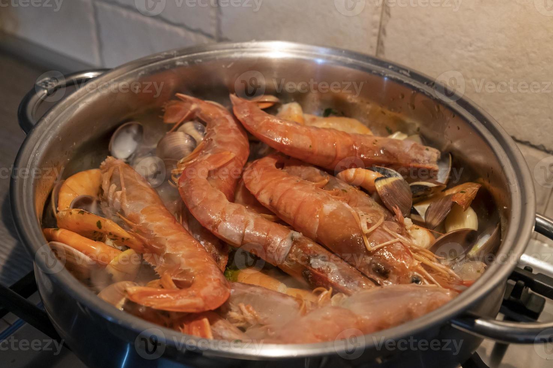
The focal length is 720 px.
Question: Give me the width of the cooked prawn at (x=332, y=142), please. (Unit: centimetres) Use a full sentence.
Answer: A gripper closing on the cooked prawn at (x=332, y=142) needs an opening of about 2.4 centimeters.

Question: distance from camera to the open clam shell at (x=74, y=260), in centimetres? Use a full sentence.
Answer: The depth of the open clam shell at (x=74, y=260) is 37.2 centimeters.

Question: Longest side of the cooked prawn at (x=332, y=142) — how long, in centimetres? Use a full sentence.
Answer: In real life, the cooked prawn at (x=332, y=142) is about 12.6 centimeters long.

